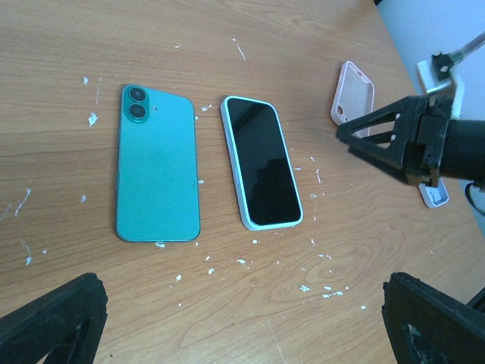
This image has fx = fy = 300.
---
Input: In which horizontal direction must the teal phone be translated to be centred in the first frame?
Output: right
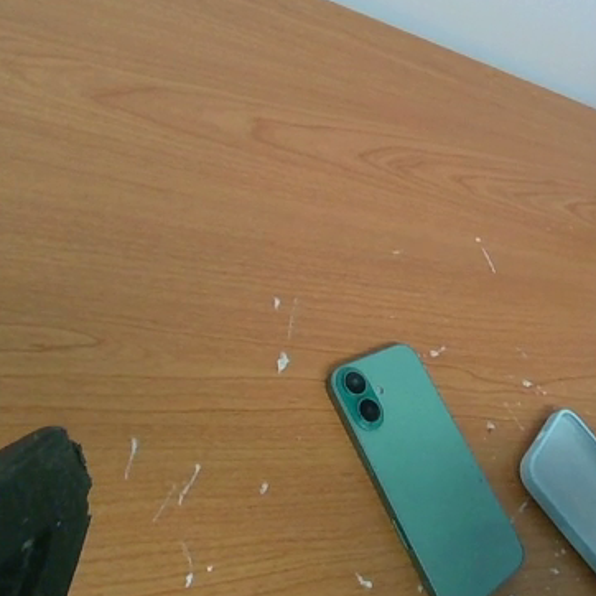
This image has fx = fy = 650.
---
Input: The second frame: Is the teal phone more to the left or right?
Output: right
